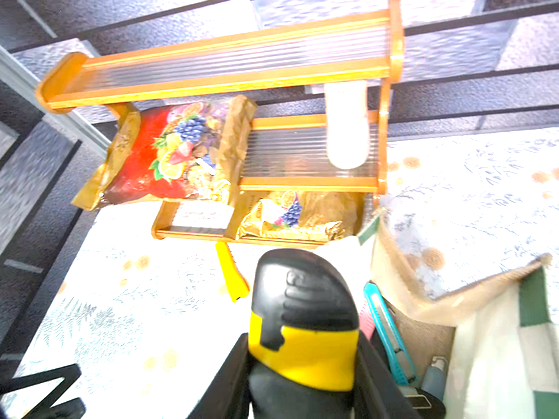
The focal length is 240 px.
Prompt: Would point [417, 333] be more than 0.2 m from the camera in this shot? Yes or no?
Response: yes

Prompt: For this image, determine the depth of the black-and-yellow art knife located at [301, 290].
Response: Maybe 0.076 m.

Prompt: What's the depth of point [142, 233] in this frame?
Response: I'd say 0.607 m.

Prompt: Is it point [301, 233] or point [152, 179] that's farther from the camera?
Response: Point [301, 233] is the more distant one.

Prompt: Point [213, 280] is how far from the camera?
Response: Point [213, 280] sits about 0.494 m away.

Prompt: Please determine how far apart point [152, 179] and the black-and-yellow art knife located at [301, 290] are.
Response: That's roughly 0.370 m.

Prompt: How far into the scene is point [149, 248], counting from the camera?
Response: About 0.578 m from the camera.

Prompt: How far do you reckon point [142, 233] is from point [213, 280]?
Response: My estimate is 0.244 m.

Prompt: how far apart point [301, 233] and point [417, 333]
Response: It's about 0.243 m.

